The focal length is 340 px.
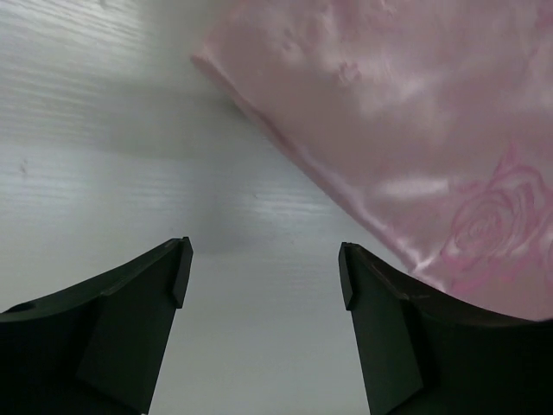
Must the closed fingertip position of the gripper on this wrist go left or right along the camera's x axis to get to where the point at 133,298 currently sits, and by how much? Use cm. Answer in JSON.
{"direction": "left", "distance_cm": 3.6}

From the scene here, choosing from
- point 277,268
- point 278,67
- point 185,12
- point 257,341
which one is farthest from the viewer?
point 257,341

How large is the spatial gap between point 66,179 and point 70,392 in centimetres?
12.1

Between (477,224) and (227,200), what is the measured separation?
178 millimetres

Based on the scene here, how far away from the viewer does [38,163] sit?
0.157m

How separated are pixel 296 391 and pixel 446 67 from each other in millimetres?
287

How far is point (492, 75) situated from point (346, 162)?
0.099 m

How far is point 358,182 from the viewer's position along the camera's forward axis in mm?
206

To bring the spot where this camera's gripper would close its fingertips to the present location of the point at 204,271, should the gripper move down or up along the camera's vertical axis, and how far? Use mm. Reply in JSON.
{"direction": "down", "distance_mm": 20}

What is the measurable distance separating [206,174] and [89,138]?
0.057m

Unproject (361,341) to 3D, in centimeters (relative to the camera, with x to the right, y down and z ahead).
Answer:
(3.1, 4.7, 12.1)

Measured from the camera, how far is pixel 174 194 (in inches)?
7.16

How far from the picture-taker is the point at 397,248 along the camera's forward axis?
0.753ft

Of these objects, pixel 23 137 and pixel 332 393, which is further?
pixel 332 393

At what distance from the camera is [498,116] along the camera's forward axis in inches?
8.13

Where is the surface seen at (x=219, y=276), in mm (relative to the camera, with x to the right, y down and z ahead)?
(-35, 41, 211)

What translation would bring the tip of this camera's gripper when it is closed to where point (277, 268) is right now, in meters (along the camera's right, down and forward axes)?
(0.007, 0.020, 0.068)

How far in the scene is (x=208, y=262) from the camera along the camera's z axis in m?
0.204

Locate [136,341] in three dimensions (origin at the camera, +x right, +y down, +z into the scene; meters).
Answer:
(-0.043, 0.040, 0.102)

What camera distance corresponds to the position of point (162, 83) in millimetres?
155

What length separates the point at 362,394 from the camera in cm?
34.9

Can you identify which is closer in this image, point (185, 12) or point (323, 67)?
point (185, 12)

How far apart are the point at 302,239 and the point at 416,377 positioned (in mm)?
139

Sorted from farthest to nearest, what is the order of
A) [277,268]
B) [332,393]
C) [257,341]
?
[332,393] > [257,341] > [277,268]

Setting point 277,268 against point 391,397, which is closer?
point 391,397

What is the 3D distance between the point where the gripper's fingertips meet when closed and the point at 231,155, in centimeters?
5.7

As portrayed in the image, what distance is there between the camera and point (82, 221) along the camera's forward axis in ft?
0.577
